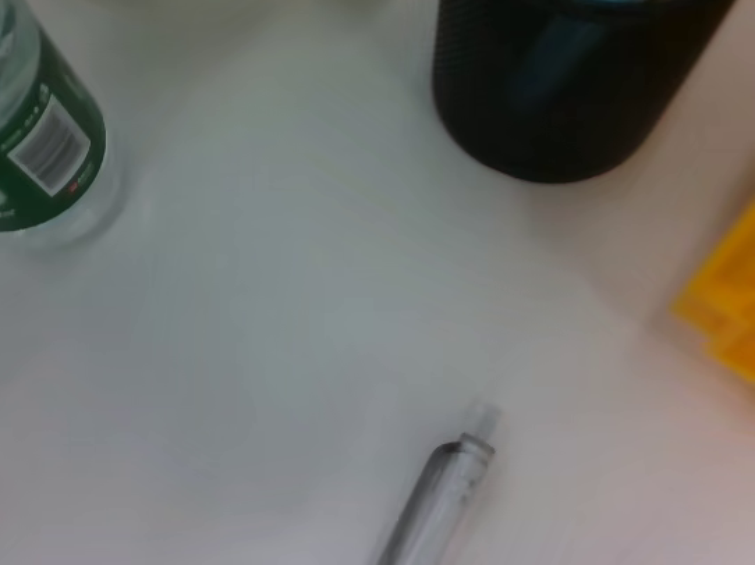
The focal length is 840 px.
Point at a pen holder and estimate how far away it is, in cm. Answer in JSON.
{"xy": [574, 52], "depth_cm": 21.3}
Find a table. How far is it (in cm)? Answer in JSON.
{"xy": [268, 329], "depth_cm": 27.3}
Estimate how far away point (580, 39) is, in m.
0.21
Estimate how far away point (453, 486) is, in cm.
25.2
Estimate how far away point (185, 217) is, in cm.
28.9
